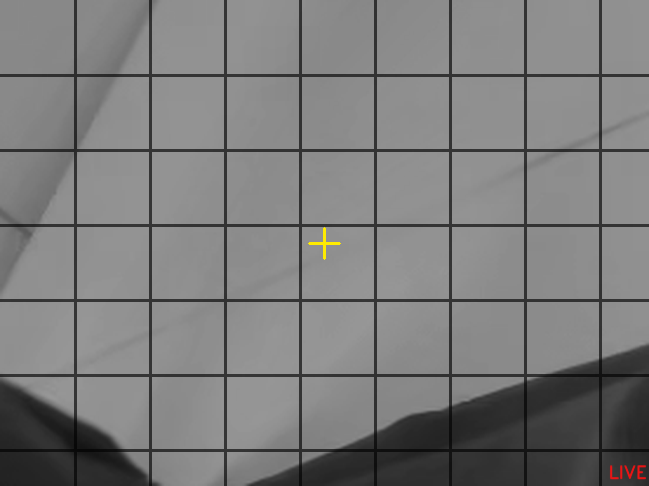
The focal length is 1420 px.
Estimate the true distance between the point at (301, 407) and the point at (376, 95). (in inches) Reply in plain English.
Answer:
The vector from the point at (301, 407) to the point at (376, 95) has a length of 8.2 inches.
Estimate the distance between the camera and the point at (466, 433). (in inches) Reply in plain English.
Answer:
From where the picture was taken, the point at (466, 433) is about 18.6 inches away.
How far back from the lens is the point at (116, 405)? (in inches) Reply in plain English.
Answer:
The point at (116, 405) sits 28.8 inches from the camera.
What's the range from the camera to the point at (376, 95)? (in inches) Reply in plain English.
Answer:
Relative to the camera, the point at (376, 95) sits at a depth of 28.6 inches.
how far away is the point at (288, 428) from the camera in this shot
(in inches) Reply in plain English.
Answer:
As far as I can tell, the point at (288, 428) is 22.6 inches from the camera.
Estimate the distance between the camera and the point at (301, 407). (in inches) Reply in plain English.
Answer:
In camera coordinates, the point at (301, 407) has a depth of 22.7 inches.
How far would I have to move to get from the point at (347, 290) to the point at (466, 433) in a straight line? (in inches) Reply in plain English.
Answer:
A straight line from the point at (347, 290) to the point at (466, 433) would be 6.0 inches long.
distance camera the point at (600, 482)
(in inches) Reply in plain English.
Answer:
The camera sees the point at (600, 482) at a depth of 15.7 inches.
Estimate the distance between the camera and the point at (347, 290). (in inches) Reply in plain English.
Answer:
In this image, the depth of the point at (347, 290) is roughly 24.2 inches.
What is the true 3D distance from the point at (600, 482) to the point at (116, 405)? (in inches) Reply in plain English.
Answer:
The point at (600, 482) and the point at (116, 405) sit about 15.0 inches from each other.
